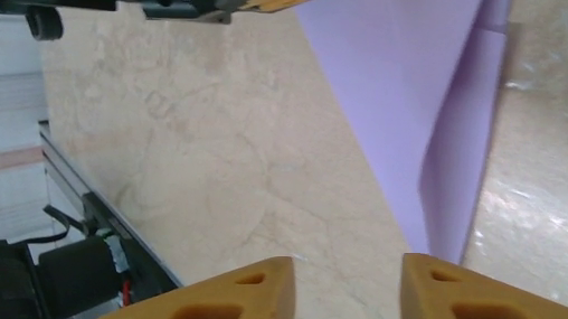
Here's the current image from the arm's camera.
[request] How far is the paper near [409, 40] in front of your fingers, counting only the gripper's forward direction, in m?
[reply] 0.083
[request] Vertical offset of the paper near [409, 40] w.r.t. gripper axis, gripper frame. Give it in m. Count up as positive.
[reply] 0.026
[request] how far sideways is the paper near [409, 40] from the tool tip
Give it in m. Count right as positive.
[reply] 0.021
